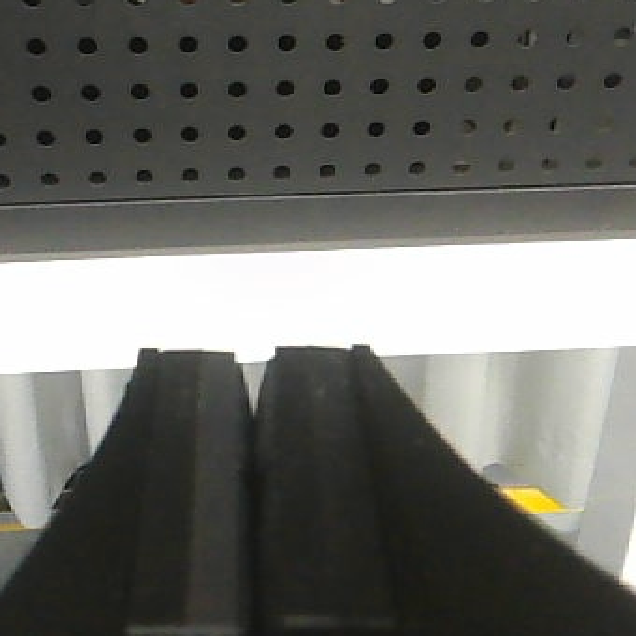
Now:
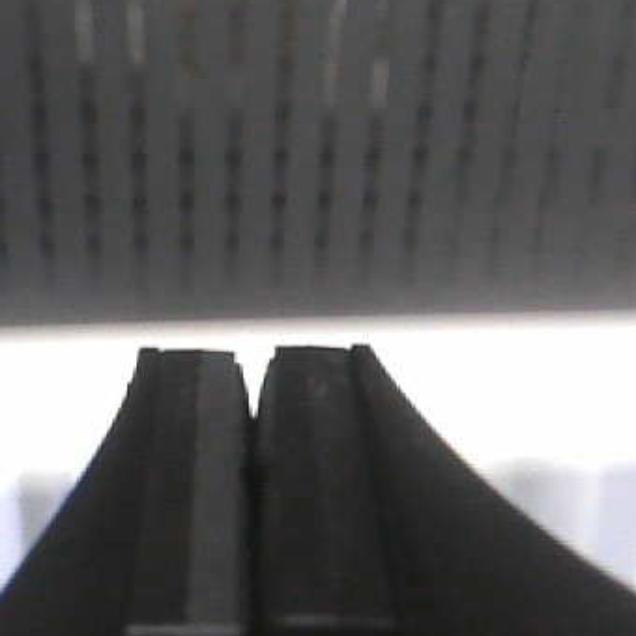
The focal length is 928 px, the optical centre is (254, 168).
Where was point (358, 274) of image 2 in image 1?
[364, 205]
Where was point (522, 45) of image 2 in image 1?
out of view
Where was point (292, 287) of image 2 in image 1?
[298, 218]
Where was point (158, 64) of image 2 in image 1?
out of view
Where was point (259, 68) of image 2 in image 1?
out of view
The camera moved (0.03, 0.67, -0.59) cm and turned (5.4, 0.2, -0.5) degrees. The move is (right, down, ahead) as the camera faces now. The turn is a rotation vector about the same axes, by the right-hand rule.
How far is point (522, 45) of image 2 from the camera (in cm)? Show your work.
Match in image 1: out of view, so can't triangulate
Depth ≈ 30.8 cm
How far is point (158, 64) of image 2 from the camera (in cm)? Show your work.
Match in image 1: out of view, so can't triangulate
Depth ≈ 30.0 cm
